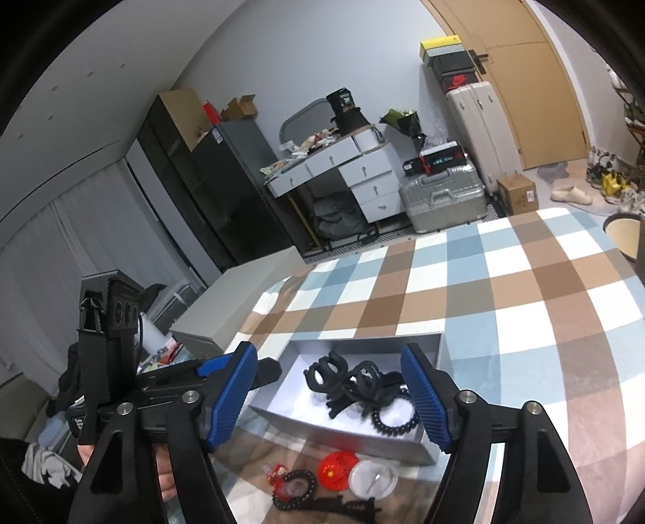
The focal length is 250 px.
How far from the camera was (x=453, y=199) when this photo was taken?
1.16 meters

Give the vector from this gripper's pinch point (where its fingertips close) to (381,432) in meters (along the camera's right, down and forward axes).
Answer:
(0.047, 0.106, 0.068)

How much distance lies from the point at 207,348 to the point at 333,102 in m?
1.58

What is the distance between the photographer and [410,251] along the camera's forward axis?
45.0 centimetres

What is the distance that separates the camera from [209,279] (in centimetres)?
305.1

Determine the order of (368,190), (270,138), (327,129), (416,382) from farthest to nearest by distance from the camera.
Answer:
(270,138) → (327,129) → (368,190) → (416,382)

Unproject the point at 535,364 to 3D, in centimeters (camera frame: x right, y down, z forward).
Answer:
(19.0, 7.8, 16.0)

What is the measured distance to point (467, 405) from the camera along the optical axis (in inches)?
2.63

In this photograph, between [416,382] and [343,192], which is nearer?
[416,382]

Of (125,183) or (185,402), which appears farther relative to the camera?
(125,183)

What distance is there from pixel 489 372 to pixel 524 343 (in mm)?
49

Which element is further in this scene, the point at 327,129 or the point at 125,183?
the point at 125,183

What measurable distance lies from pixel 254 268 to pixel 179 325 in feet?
1.07

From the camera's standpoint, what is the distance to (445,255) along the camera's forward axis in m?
0.38

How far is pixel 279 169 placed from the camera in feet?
5.97

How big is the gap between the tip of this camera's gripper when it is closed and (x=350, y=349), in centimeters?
12.6

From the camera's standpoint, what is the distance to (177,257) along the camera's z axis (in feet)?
9.52

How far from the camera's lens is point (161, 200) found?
2468 mm

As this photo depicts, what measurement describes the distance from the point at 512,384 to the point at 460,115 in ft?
4.78

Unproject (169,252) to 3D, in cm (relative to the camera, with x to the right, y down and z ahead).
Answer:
(-214.8, -37.5, 283.1)

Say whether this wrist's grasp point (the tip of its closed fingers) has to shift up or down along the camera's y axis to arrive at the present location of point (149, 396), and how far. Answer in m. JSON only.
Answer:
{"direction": "down", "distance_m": 0.040}

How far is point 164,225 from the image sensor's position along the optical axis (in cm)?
271.1

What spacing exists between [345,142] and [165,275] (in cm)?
276.7

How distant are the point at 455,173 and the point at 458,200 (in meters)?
0.15

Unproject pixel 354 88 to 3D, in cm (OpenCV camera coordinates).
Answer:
(19.4, -150.0, 151.7)

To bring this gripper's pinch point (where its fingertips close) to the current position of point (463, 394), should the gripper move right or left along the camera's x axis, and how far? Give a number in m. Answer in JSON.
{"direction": "right", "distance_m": 0.046}

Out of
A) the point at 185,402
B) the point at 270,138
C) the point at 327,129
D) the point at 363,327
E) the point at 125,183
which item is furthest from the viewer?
the point at 125,183
